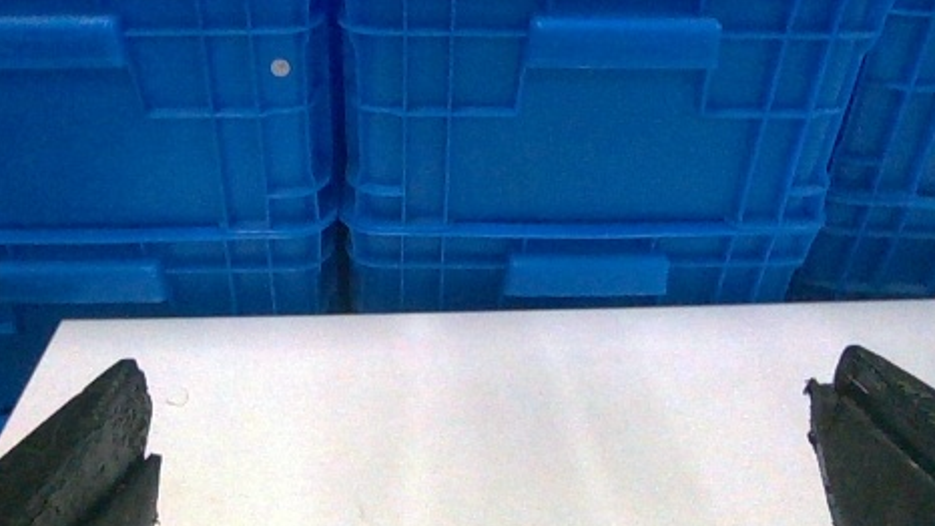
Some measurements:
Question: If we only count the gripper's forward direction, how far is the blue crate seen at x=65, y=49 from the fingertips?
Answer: Around 33.1 centimetres.

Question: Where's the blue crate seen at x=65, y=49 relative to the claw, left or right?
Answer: Left.

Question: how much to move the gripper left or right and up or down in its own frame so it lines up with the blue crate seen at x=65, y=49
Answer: Left: 19.0 centimetres and down: 7.3 centimetres.

